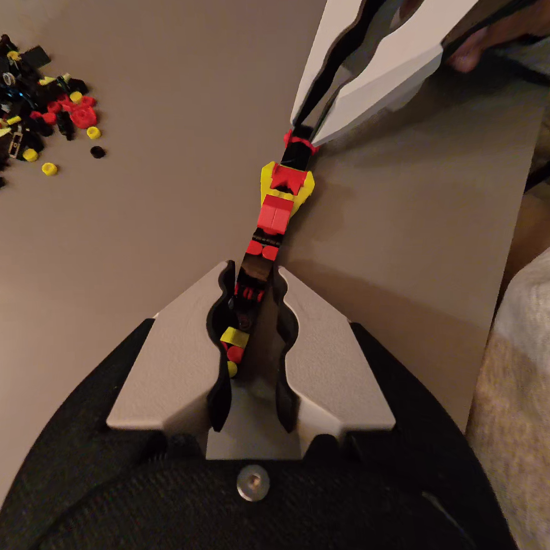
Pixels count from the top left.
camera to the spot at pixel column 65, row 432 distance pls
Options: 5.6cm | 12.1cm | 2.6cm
5.6cm
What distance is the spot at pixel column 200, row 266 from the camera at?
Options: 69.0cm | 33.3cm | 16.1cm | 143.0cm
16.1cm
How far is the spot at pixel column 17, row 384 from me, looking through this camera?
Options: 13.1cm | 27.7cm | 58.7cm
13.1cm
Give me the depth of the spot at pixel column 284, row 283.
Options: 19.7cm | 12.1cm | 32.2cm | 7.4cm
12.1cm
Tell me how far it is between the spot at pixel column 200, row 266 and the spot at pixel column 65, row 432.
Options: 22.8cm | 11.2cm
11.2cm
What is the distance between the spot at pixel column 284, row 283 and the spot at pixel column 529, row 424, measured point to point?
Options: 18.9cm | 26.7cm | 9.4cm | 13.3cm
13.3cm
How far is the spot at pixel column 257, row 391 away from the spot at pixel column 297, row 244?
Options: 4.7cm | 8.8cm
8.8cm
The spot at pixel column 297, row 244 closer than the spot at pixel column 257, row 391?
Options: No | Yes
No
